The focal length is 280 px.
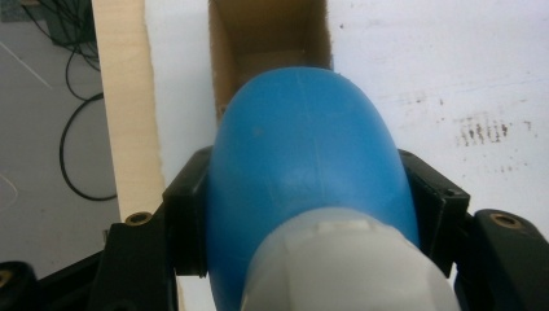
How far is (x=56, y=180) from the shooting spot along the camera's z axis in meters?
1.124

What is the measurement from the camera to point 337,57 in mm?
393

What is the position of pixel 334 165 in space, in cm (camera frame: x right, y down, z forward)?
(1.6, 0.2, 7.4)

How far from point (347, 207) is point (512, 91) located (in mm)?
457

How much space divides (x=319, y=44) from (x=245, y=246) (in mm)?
233

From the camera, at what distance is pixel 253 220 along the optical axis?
7.1 cm

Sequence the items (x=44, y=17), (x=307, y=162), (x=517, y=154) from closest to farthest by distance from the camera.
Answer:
(x=307, y=162) < (x=517, y=154) < (x=44, y=17)

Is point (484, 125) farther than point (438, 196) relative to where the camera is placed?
Yes

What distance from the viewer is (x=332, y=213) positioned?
2.54 inches

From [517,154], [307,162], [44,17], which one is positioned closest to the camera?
[307,162]

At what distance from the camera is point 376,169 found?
0.078m

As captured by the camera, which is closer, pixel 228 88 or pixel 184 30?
pixel 228 88

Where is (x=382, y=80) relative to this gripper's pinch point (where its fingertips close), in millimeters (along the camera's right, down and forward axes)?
(141, -112, 279)

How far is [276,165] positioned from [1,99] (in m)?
1.538

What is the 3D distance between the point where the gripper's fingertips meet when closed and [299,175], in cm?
4.2

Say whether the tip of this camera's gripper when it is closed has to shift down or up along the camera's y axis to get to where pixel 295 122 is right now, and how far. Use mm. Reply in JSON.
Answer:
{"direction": "up", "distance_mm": 17}

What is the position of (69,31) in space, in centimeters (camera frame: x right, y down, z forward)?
(-79.2, -47.8, 107.4)

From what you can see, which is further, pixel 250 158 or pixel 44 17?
pixel 44 17

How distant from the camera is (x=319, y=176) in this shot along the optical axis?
72mm

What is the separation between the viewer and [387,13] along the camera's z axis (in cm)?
39.0

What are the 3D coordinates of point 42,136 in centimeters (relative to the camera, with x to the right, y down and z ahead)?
(-93.7, -7.7, 112.2)

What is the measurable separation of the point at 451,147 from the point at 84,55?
1.276 m

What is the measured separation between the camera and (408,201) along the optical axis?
83mm

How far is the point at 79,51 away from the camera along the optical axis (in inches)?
43.18

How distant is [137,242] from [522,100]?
1.655ft

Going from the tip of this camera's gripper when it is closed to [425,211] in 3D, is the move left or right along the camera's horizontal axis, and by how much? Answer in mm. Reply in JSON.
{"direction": "right", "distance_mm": 35}

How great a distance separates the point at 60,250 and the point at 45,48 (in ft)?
2.675
